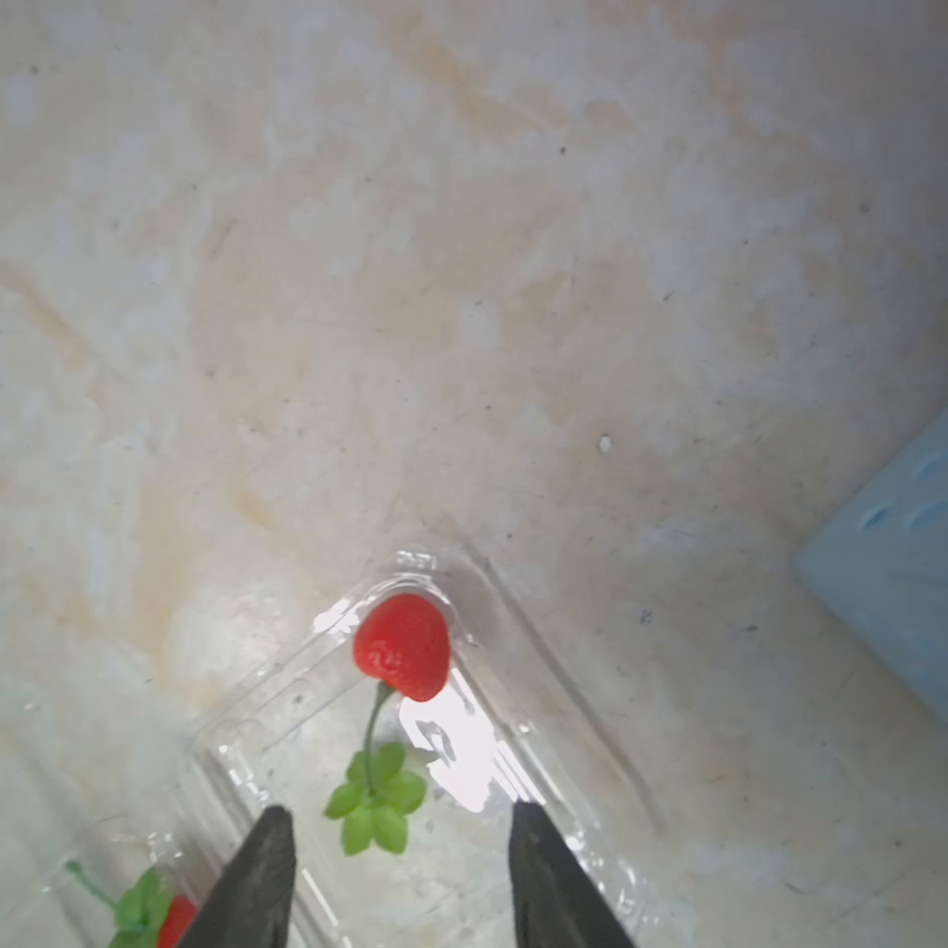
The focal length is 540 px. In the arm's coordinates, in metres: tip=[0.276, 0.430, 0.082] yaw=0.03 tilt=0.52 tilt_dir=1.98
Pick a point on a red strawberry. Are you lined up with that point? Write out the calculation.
Red strawberry: pixel (402, 651)
Spot straight below the gripper: (454, 690)
Gap right in the picture ≈ -0.011 m
Gap up in the picture ≈ 0.014 m
Picture right, in the arm's axes = (cos(yaw), sin(yaw)) = (cos(0.03), sin(0.03)) = (1.000, 0.030)
Picture up, in the arm's axes = (-sin(yaw), cos(yaw)) = (-0.030, 1.000)
Move = gap right × picture right + gap up × picture up = -0.011 × (1.000, 0.030) + 0.014 × (-0.030, 1.000) = (-0.011, 0.014) m
Target = tip + move = (0.276, 0.430) + (-0.011, 0.014) = (0.265, 0.444) m
Distance to move = √((-0.011)² + 0.014²) = 0.018 m
Lined up (within 0.02 m)? 0.018 < 0.02, so yes
